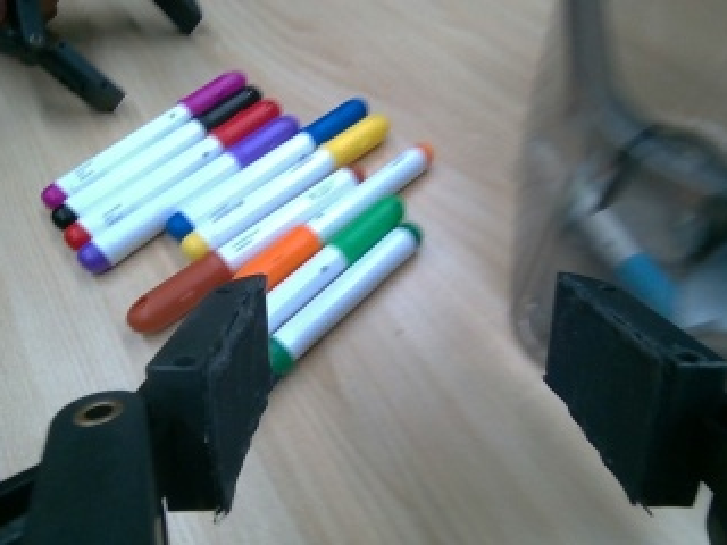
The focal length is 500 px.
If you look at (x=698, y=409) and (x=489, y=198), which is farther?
(x=489, y=198)

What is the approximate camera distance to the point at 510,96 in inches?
12.66

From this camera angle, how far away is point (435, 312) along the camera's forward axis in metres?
0.23

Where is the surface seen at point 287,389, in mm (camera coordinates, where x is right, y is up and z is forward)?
(-31, -48, 204)

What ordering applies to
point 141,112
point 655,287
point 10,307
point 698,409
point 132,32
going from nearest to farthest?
point 698,409 → point 655,287 → point 10,307 → point 141,112 → point 132,32

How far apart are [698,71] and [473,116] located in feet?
0.44

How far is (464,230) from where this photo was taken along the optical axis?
0.26m

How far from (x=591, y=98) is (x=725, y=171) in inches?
1.25

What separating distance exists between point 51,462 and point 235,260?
168mm

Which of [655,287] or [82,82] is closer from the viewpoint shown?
[655,287]

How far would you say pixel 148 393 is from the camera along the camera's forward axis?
0.07 metres

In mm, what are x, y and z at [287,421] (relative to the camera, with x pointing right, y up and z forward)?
(-30, -59, 196)

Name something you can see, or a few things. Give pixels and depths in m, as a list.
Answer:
- blurred bin wall [682, 194]: 0.101 m

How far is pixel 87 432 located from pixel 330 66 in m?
0.32

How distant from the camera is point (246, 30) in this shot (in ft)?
1.17

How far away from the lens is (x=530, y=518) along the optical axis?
0.18 m

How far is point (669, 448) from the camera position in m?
0.07

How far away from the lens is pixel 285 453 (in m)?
0.19
